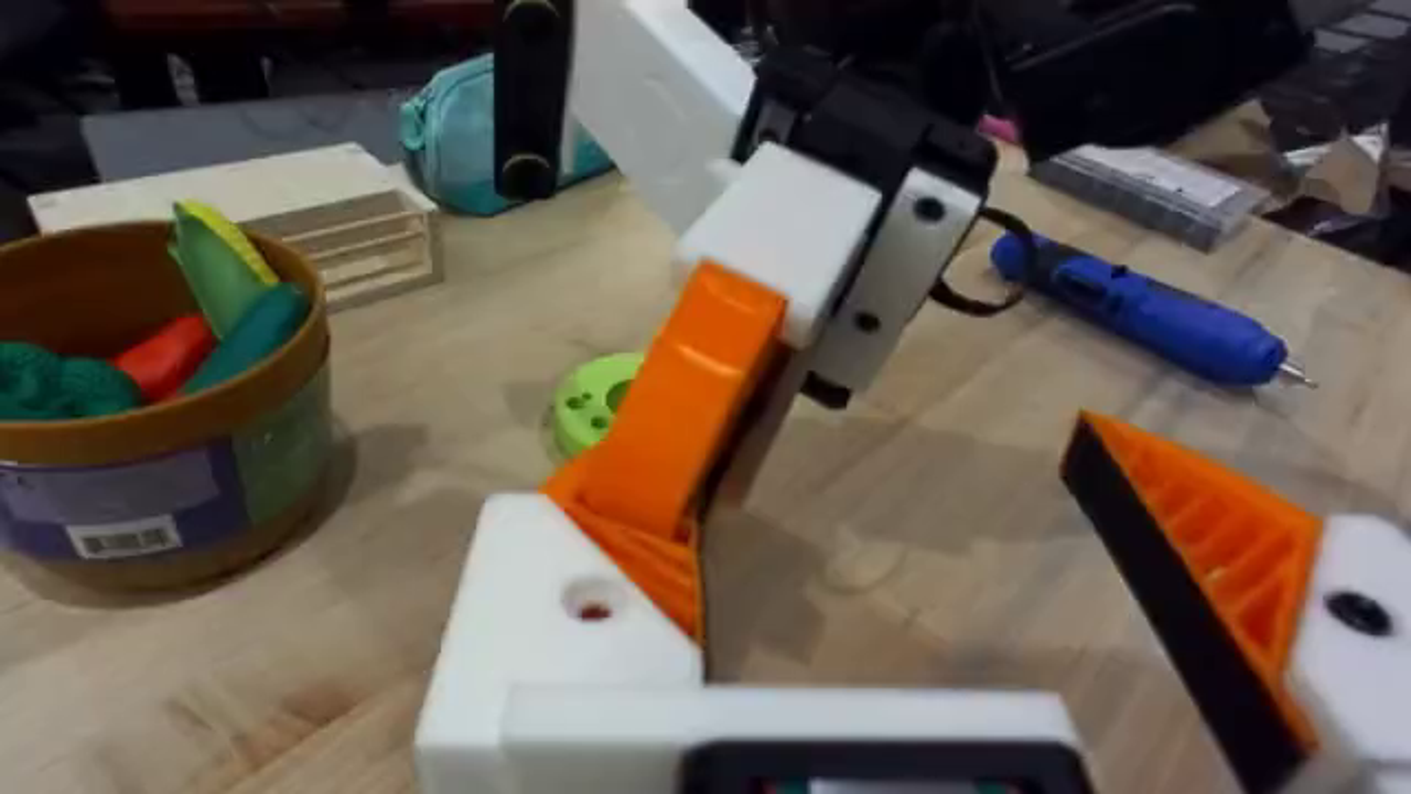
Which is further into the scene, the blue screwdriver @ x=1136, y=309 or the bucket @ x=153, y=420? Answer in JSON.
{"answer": "blue screwdriver"}
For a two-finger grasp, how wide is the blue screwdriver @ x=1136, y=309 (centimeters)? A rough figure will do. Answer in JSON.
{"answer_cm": 5}
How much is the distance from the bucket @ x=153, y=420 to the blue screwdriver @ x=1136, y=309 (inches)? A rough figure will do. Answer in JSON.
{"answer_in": 23}
